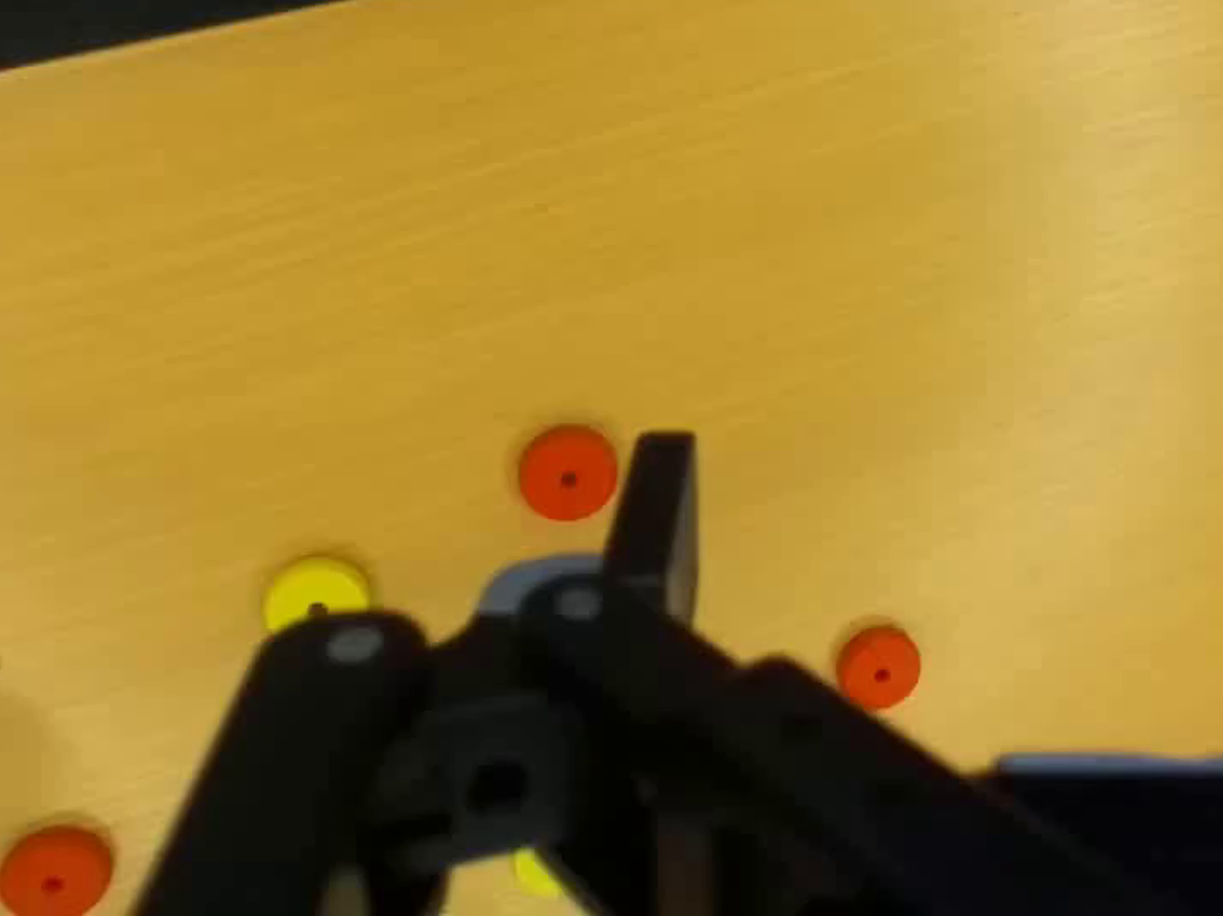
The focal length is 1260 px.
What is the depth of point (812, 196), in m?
0.479
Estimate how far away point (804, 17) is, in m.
0.459
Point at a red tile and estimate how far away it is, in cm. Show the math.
Location: (569, 473)
Opposite edges: (566, 423), (566, 521)
Apparent size = 521 - 423 = 98 px
Real size ≈ 3.9 cm
Distance from the camera = focal length × real size / apparent size = 1260 × 3.9 / 98 = 50.1 cm
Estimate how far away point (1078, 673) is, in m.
0.583
